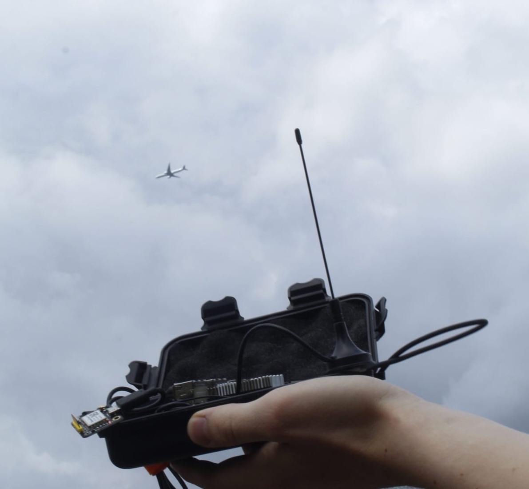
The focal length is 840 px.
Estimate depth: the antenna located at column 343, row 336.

55.3 centimeters.

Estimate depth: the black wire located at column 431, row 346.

52.5 centimeters.

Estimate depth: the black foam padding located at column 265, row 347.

64.8 centimeters.

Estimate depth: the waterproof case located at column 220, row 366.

64.6 centimeters.

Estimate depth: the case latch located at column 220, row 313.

68.0 centimeters.

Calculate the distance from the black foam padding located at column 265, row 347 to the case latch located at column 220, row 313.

5.4 centimeters.

